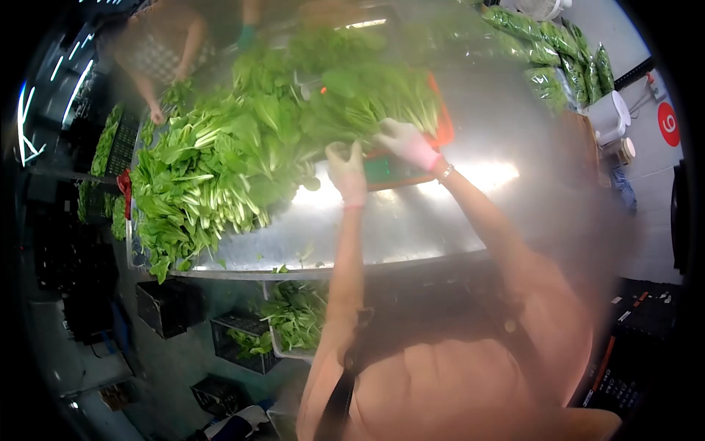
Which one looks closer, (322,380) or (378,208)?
(322,380)

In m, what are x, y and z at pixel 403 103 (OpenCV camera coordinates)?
(0.129, -0.244, 0.429)

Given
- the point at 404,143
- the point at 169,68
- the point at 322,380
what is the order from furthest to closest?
the point at 169,68, the point at 404,143, the point at 322,380

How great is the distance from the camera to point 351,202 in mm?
426

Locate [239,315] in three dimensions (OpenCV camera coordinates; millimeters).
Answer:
(-822, 782, 1543)

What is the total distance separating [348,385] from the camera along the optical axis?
0.203 metres

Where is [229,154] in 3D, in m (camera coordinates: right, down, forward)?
(-0.319, -0.175, 0.560)

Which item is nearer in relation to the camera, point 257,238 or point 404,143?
point 404,143

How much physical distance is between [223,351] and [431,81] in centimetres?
184.2

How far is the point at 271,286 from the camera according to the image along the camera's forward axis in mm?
1150

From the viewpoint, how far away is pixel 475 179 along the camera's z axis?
20.93 inches

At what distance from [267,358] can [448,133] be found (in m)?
1.485

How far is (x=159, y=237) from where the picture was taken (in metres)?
0.612

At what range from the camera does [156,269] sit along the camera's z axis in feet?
2.177

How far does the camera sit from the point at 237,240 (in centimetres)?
66.2

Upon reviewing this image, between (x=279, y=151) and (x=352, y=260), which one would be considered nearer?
(x=352, y=260)

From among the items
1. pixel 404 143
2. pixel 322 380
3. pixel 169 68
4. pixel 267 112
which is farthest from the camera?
pixel 169 68

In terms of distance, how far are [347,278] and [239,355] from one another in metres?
1.402

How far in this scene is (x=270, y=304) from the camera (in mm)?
1114

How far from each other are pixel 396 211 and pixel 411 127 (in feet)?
0.800

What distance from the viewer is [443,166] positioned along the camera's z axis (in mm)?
378

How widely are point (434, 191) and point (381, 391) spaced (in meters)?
0.542

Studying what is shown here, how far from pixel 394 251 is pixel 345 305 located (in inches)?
8.73
